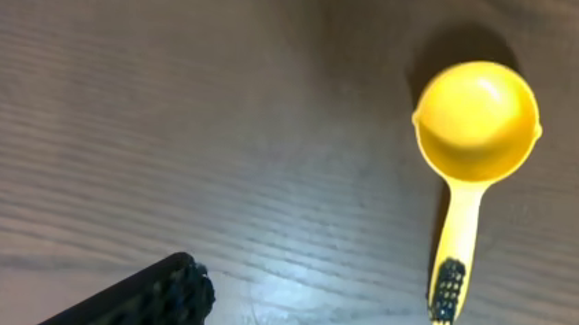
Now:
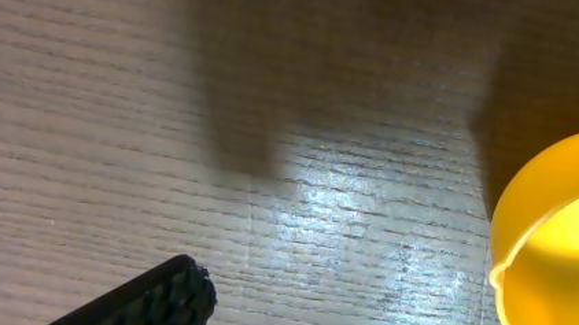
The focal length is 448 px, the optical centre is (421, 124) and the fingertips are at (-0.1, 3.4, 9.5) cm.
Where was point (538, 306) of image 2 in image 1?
[443, 160]
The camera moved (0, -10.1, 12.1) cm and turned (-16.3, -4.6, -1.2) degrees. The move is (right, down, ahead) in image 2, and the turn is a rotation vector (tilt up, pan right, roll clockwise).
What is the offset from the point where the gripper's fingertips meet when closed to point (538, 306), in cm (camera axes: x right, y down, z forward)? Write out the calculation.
Same point in image 1: (443, 160)
Lens distortion: small
With the camera's turn undone = (443, 160) rotated by (16.3, 4.6, 1.2) degrees = (481, 32)
Shift in y = 32 - 306 = -274 px
Pixels from centre = 32 - 124 = -92 px
Depth = (focal length × move down - pixels from centre × move ahead) / shift = (448 × (-10.1) - (-92) × 12.1) / (-274) = (-4524.8 - (-1113.2)) / (-274) = -3411.6 / (-274) = 12.5 cm
Right of the camera = (x - centre x) × depth / focal length = (538 - 421) × 12.5 / 448 = 3.3 cm
Down from the camera = (y - centre y) × depth / focal length = (306 - 124) × 12.5 / 448 = 5.1 cm
From the fingertips = (right, down, depth) - fingertips = (3.3, 5.1, 12.5) - (-0.1, 3.4, 9.5) = (3.4, 1.7, 3.0) cm
Between the fingers? no
